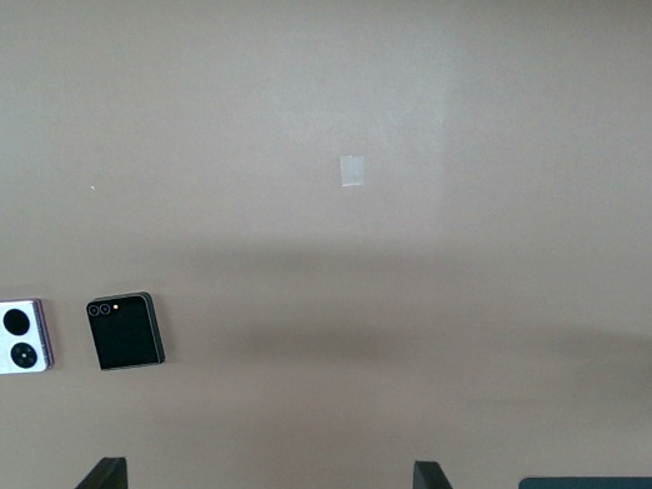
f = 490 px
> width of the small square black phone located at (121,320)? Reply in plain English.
Around 0.075 m across.
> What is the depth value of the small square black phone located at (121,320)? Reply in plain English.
Looks like 0.540 m.
